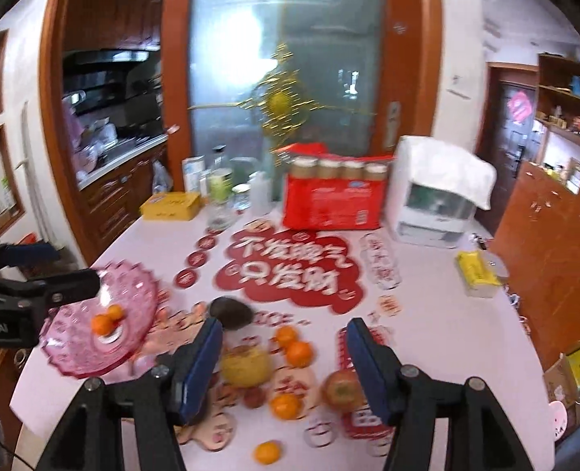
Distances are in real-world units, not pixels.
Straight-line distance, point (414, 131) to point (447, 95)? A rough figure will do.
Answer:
Point (447, 95) lies at a distance from point (414, 131) of about 7 inches.
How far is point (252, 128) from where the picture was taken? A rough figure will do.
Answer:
The camera is separated from point (252, 128) by 29 inches.
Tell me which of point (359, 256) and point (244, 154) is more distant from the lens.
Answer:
Of point (359, 256) and point (244, 154), the one with the larger depth is point (244, 154).
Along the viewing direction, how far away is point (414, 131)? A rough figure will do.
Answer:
Relative to the camera, point (414, 131) sits at a depth of 25 inches.
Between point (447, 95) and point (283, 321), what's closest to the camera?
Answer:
For point (447, 95) versus point (283, 321), closer to the camera is point (283, 321).
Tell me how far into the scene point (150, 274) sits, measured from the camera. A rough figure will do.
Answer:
Along the camera's viewing axis, point (150, 274) is 16 inches out.
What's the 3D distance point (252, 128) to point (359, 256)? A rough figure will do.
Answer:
As the crow flies, point (252, 128) to point (359, 256) is 20 inches.
